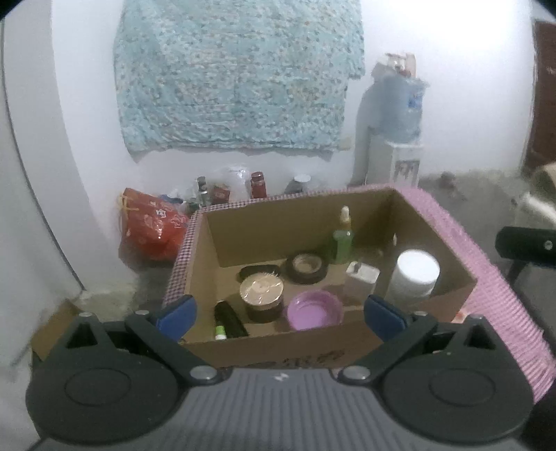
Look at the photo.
Input: The pale blue floral cloth at [240, 76] vs the purple plastic lid at [315, 309], which is nearer the lens?
Output: purple plastic lid
Input: Please tell me the depth of the open box at [348, 350] as seen from the camera. [mm] No need to be exact. Just the number.
Output: 234
Input: How far do you reckon the green cap at [220, 331] is from the red plastic bag at [149, 229] (mm)? No need to be exact. Just the number.
Output: 828
Input: From where this photo was taken, how far away is the point at [236, 36] (mm)? No need to be exact. Just the number.
Output: 1089
Input: whats closer to the camera the point at [245, 14] or the green dropper bottle at [342, 241]
Output: green dropper bottle at [342, 241]
Input: Tell me the distance from the viewpoint to the red plastic bag at [149, 229]. [mm] No need to be exact. Just the number.
Output: 973
Input: Would you say the white round tub at [415, 272] sits under 100 millimetres away from the camera?
Output: No
Input: I want to know how far the green cap at [220, 331] is from the camera. [mm] No need to be exact. Just the number.
Output: 306
